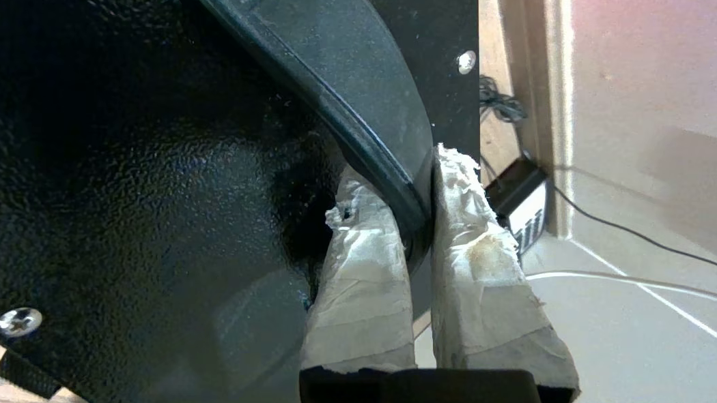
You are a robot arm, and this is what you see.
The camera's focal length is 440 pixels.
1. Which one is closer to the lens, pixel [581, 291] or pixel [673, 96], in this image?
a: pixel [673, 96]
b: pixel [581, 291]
a
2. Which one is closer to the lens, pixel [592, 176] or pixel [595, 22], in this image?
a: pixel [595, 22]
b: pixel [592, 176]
a
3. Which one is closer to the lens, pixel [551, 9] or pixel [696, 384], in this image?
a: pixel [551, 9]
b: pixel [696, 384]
a
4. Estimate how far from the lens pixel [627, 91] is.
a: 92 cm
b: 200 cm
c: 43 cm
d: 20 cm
c
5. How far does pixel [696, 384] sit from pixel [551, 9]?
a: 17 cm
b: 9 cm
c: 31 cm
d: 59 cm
d
